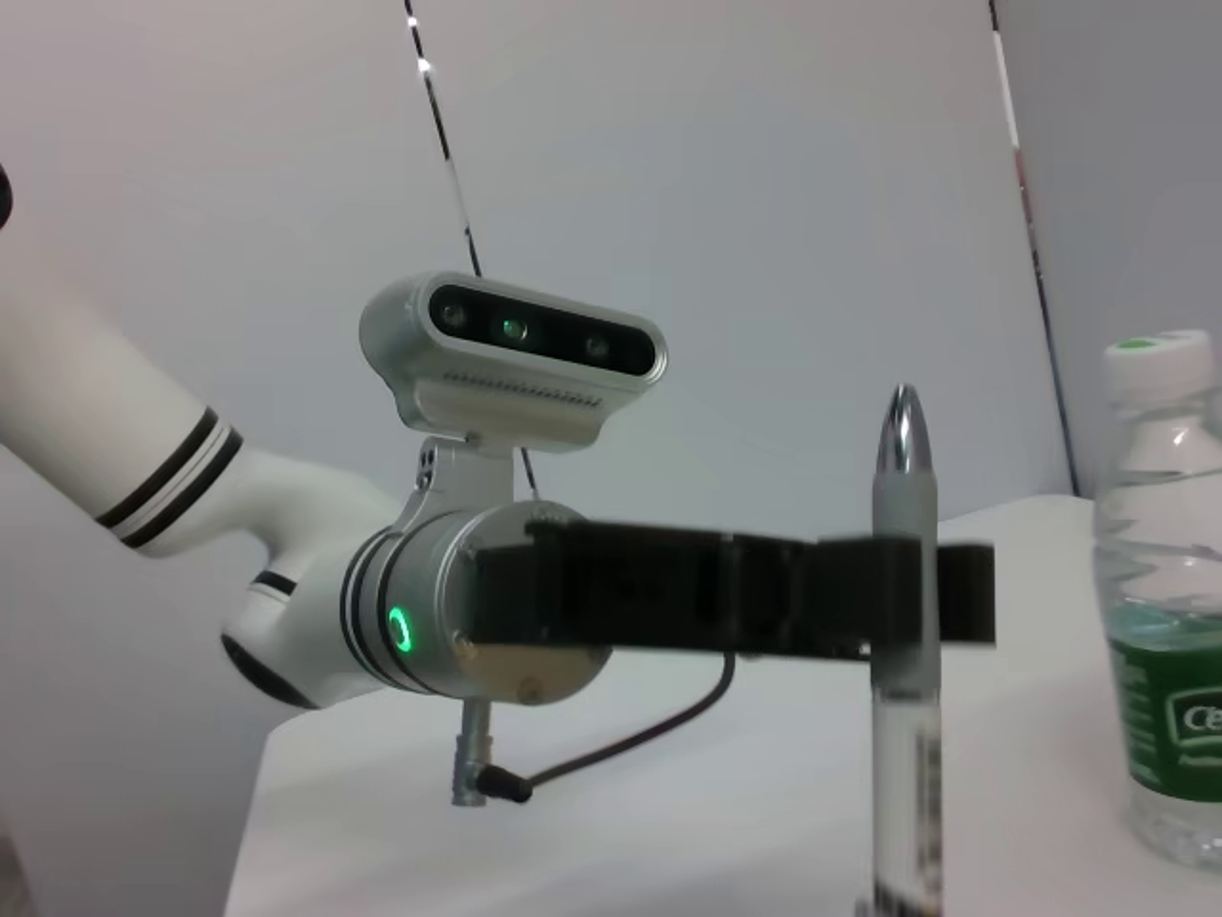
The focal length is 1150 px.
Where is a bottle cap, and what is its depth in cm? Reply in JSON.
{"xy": [1165, 367], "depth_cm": 35.8}
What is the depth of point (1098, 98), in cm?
72.3
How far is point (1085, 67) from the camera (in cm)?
72.7
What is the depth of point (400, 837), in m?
0.554
